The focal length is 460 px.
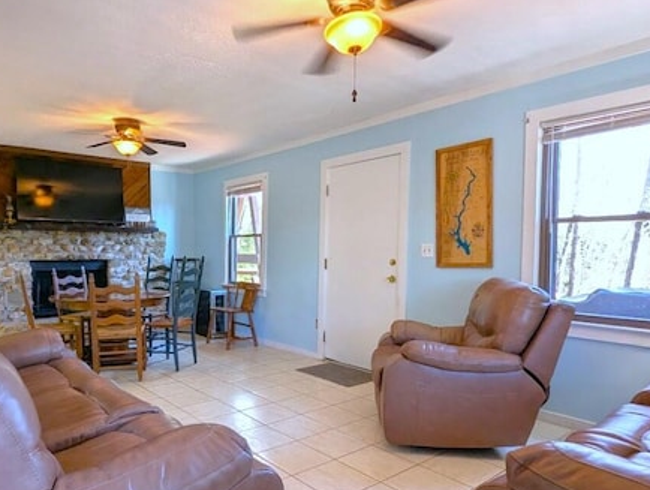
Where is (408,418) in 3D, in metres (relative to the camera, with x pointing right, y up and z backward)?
(0.45, -0.97, -2.56)

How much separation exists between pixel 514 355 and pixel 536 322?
8.9 inches

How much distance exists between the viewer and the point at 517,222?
339 cm

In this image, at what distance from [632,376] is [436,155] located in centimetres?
198

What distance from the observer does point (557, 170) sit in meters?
3.29

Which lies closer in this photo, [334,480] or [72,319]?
[334,480]

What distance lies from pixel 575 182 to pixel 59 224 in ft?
16.8

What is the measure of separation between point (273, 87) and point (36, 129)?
2614mm

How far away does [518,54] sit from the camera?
10.00ft

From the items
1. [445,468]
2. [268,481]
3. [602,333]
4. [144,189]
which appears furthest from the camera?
[144,189]

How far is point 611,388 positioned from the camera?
9.73 ft

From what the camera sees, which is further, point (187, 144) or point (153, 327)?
point (187, 144)

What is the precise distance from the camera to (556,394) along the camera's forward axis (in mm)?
3170

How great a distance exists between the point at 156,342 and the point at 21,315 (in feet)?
5.20

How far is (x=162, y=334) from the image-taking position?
5516mm

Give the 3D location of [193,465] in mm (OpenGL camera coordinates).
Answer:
(-309, -517, -1017)

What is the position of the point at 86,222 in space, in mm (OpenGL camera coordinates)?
(-2944, 275, -5325)

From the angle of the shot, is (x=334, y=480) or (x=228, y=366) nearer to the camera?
(x=334, y=480)

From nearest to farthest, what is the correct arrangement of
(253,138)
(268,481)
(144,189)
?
(268,481)
(253,138)
(144,189)

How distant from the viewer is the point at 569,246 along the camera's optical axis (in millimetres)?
3235

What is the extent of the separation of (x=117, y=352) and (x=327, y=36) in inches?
134

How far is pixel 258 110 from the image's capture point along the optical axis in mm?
3941

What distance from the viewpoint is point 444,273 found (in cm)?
379
